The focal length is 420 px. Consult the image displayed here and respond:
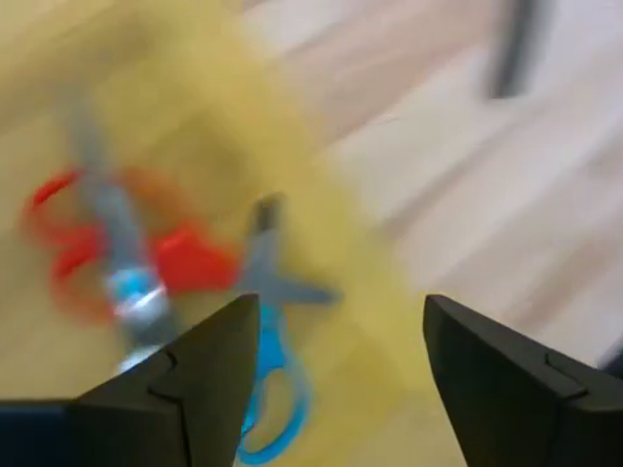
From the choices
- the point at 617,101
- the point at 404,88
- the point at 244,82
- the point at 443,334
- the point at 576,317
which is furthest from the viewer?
the point at 576,317

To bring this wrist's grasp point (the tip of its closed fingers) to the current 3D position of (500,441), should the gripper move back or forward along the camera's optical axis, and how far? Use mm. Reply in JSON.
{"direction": "back", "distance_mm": 36}

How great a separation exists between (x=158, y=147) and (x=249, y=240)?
0.052 m

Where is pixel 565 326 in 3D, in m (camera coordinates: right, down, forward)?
(0.161, 0.059, 0.266)

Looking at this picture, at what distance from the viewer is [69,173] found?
0.151 metres

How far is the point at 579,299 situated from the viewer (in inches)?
10.49

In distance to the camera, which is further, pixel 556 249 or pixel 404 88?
pixel 556 249

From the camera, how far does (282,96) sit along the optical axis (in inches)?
6.88

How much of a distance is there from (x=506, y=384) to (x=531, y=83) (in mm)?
199

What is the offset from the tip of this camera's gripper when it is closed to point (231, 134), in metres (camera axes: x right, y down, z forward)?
(-0.041, -0.060, 0.061)

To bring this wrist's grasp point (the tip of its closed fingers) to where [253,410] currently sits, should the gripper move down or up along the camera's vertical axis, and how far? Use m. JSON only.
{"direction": "down", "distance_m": 0.063}

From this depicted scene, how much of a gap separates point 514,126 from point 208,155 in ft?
0.521

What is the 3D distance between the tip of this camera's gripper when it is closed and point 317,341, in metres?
0.099

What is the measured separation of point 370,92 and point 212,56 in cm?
7.0

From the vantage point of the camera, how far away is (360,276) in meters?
0.205

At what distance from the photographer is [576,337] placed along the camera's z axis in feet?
0.895

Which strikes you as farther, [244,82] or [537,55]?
[537,55]

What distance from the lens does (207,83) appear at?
163 millimetres

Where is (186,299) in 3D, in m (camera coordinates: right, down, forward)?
(-0.052, 0.027, 0.173)

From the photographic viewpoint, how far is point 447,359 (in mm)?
92

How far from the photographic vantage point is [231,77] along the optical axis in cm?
16.6

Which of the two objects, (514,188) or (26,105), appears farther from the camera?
(514,188)

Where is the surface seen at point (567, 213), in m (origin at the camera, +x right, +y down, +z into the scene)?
(0.151, -0.012, 0.248)

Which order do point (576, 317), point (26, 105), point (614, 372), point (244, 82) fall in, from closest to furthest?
point (26, 105) → point (244, 82) → point (576, 317) → point (614, 372)

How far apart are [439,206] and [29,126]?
0.179 m

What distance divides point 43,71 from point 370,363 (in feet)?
0.620

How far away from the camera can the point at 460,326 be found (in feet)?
0.284
